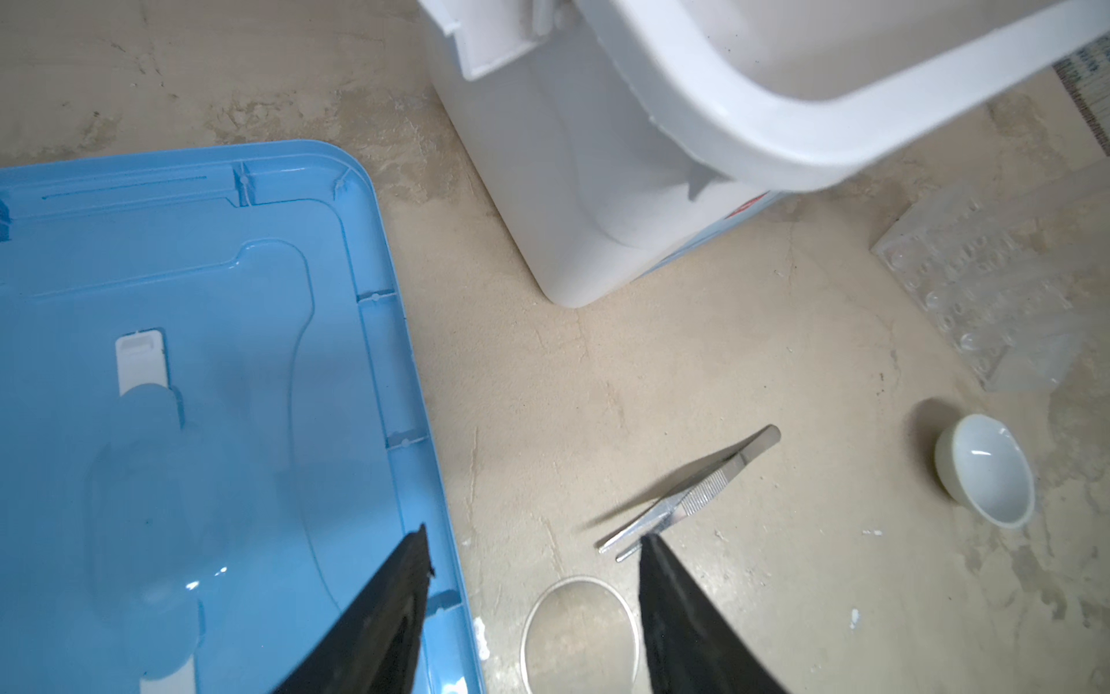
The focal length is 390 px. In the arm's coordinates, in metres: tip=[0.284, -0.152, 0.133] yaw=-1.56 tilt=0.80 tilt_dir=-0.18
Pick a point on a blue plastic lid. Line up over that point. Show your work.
Blue plastic lid: at (221, 468)
Where the gripper would land: (486, 512)
Error right in the picture: about -0.125 m
Error up in the picture: about 0.020 m
Picture right, in the arm's axes = (cos(yaw), sin(yaw)) = (cos(-1.56), sin(-1.56)) = (0.011, -1.000)
Picture up, in the arm's axes = (-sin(yaw), cos(yaw)) = (1.000, 0.011)
Move = error right * picture right + error up * picture up = -0.125 * (0.011, -1.000) + 0.020 * (1.000, 0.011) = (0.019, 0.125) m
New position = tip + move = (0.284, -0.152) + (0.019, 0.125) = (0.303, -0.027) m
Length of the move = sqrt(0.019^2 + 0.125^2) = 0.126 m
Lined up already (within 0.02 m)? 0.126 >= 0.02, so no
